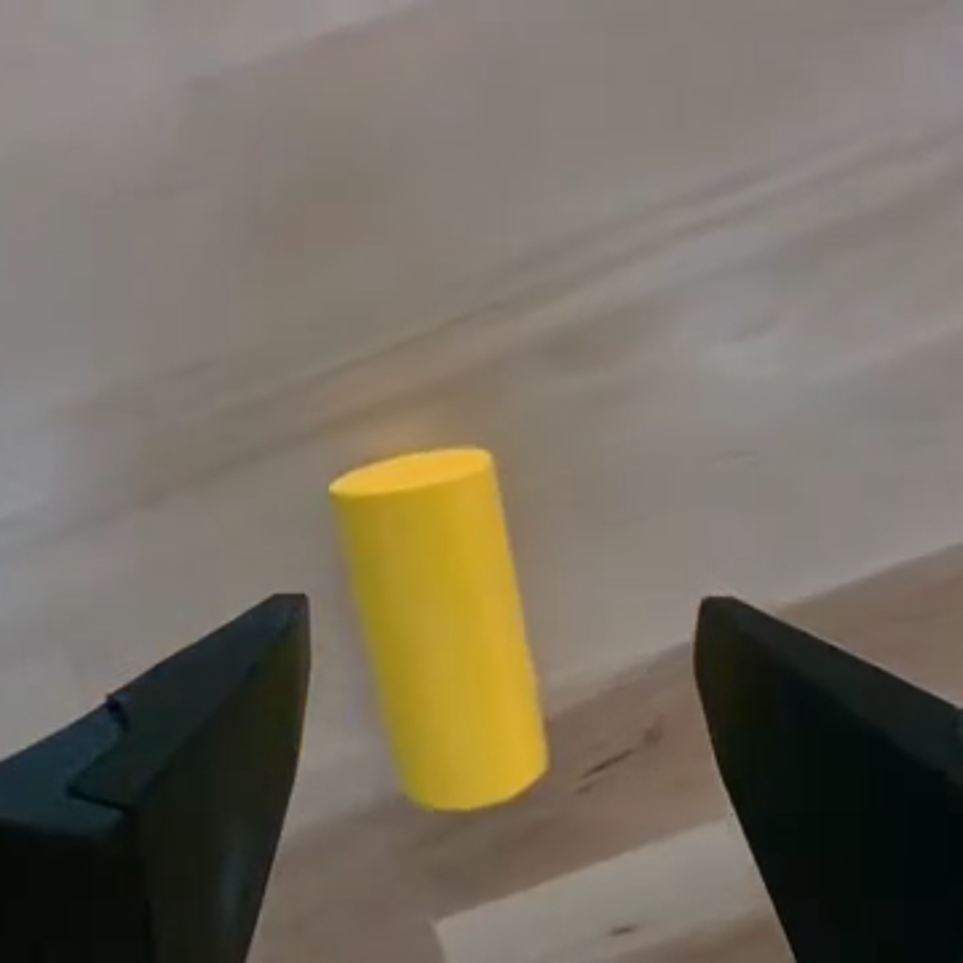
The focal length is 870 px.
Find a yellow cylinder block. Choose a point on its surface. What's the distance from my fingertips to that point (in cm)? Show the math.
Where the fingertips would meet: at (519, 641), depth ≈ 11.0 cm
Yellow cylinder block: at (440, 629), depth ≈ 15.0 cm
Forward = object depth - fingertip depth = 15.0 - 11.0 = 4.0 cm
Right of the fingertips ≈ -1.0 cm
Down from the fingertips ≈ 0.5 cm
Distance = √(forward² + right² + down²) = √(4.0² + (-1.0)² + 0.5²) = 4.2 cm
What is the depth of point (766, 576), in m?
0.180
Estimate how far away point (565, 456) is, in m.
0.171
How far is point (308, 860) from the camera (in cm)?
18.5
